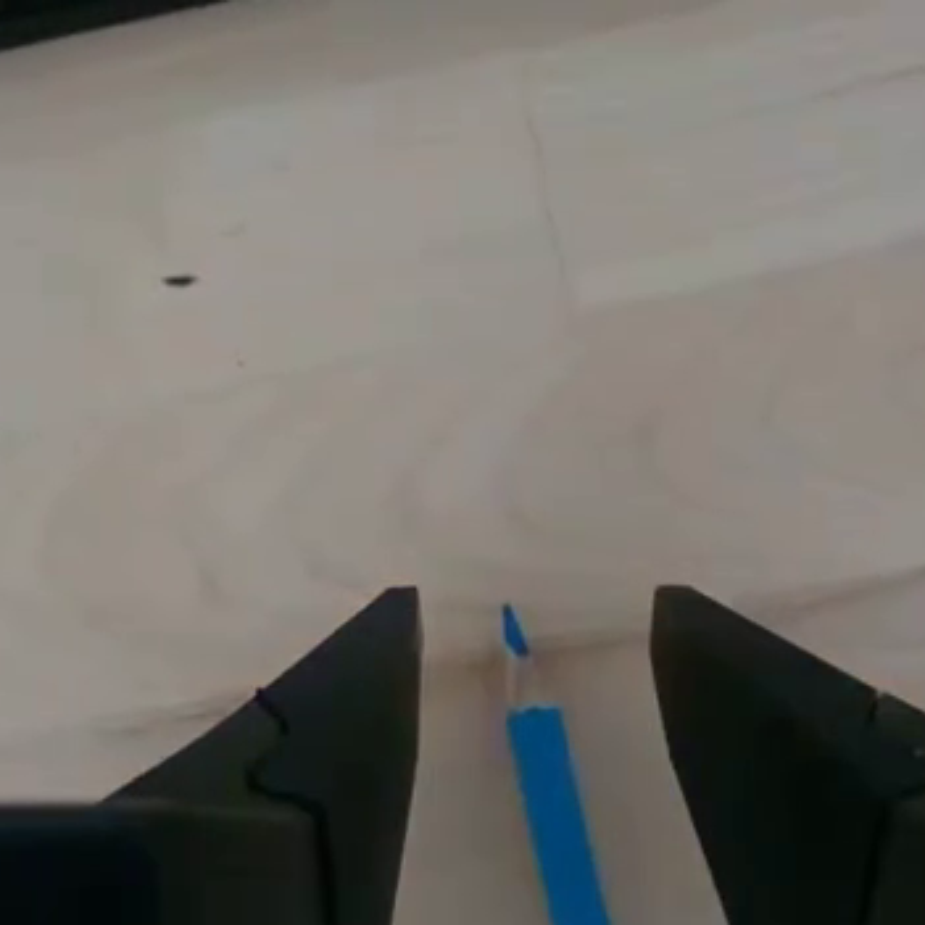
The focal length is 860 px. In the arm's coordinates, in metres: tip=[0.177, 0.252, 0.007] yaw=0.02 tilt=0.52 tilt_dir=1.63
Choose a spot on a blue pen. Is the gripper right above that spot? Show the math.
Blue pen: pixel (541, 791)
Spot straight below the gripper: (538, 630)
Gap right in the image ≈ 0.000 m
Gap up in the image ≈ -0.022 m
Image right, in the arm's axes = (cos(yaw), sin(yaw)) = (cos(0.02), sin(0.02)) = (1.000, 0.020)
Image up, in the arm's axes = (-sin(yaw), cos(yaw)) = (-0.020, 1.000)
Move = gap right × image right + gap up × image up = 0.000 × (1.000, 0.020) + (-0.022) × (-0.020, 1.000) = (0.000, -0.022) m
New position = tip + move = (0.177, 0.252) + (0.000, -0.022) = (0.177, 0.230) m
Length of the move = √(0.000² + (-0.022)²) = 0.022 m
Lined up (within 0.02 m)? 0.022 ≥ 0.02, so no
